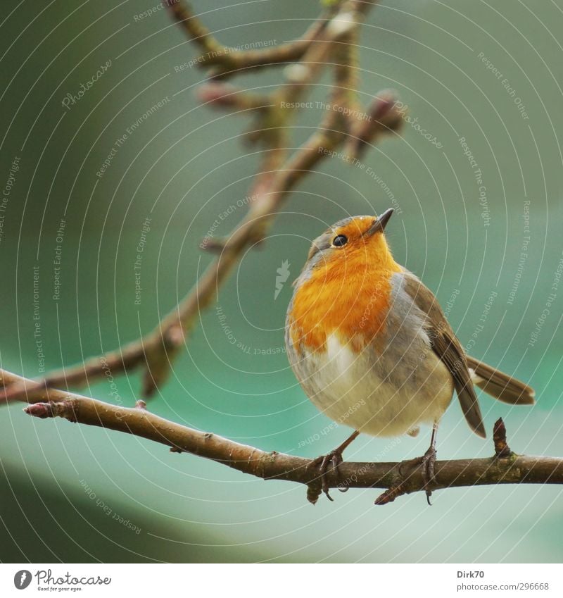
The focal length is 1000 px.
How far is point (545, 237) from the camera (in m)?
0.393
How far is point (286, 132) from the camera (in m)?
0.355
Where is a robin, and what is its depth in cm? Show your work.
Position in the image: (380, 344)
Opposite edges: (310, 249), (483, 437)
Size in pixels = √((483 - 310)² + (437 - 249)²) = 255 px
Physical size ≈ 9.4 cm
Depth = focal length · physical size / size in pixels = 1000 · 9.4 / 255 = 36.9 cm
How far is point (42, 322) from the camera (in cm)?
38.0
